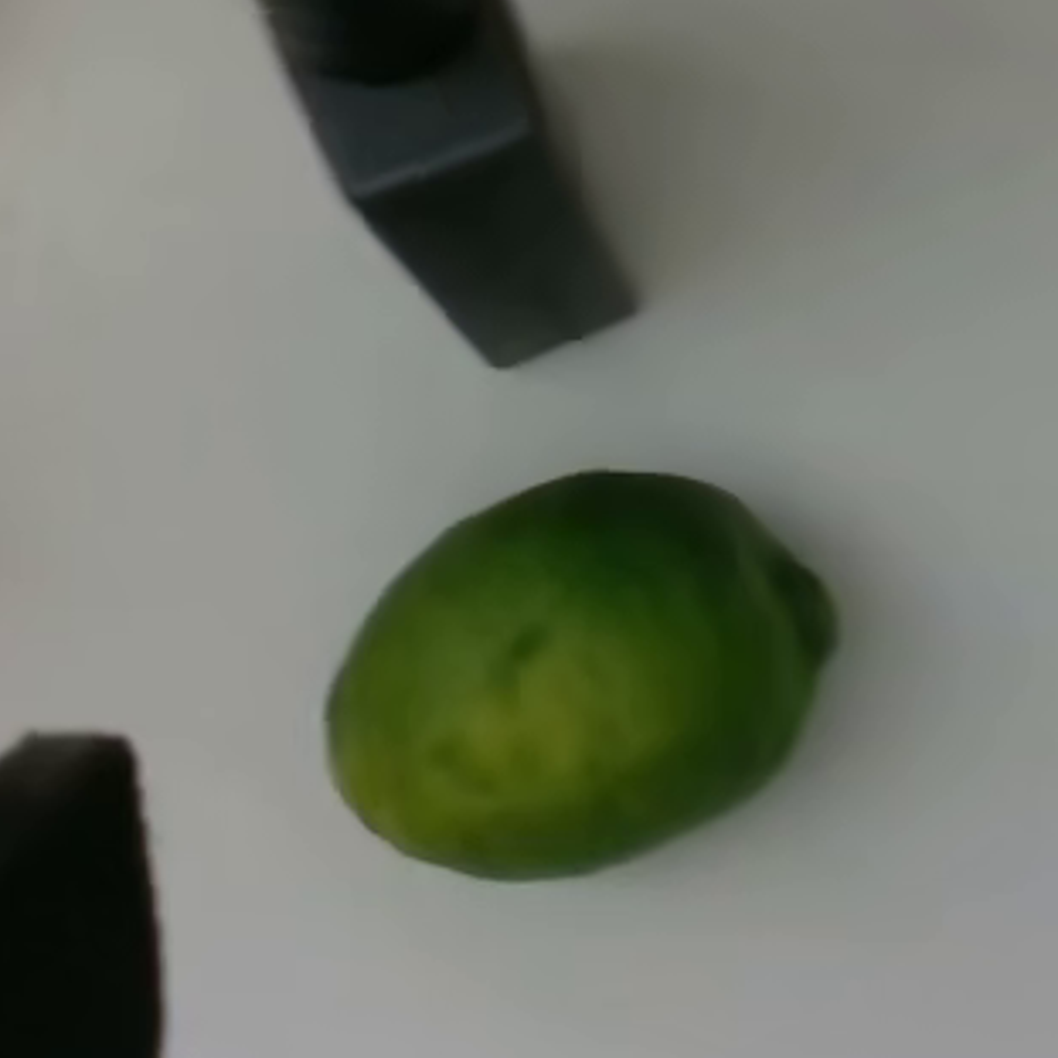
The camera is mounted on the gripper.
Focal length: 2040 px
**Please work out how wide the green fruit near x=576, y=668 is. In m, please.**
0.085 m

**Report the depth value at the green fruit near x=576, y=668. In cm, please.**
32.3 cm

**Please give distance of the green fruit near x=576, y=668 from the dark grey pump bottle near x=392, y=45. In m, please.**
0.103 m

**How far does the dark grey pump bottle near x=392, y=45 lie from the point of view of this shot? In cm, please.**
28.7 cm

